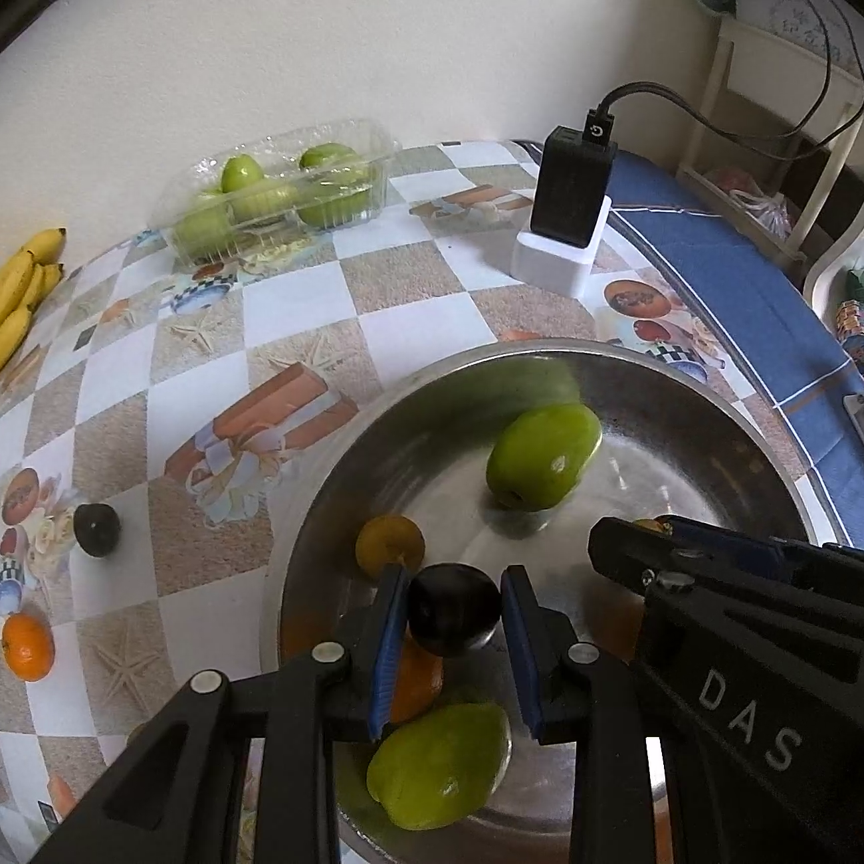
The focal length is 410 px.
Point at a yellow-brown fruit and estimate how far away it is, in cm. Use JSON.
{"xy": [390, 545], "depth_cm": 14.0}
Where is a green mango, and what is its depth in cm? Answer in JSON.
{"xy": [543, 457], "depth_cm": 14.5}
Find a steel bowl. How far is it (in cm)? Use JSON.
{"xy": [337, 479], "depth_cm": 14.1}
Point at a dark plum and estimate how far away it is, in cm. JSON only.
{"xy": [454, 610], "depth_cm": 10.6}
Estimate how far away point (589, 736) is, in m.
0.056
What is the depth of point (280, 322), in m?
0.209
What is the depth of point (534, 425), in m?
0.150
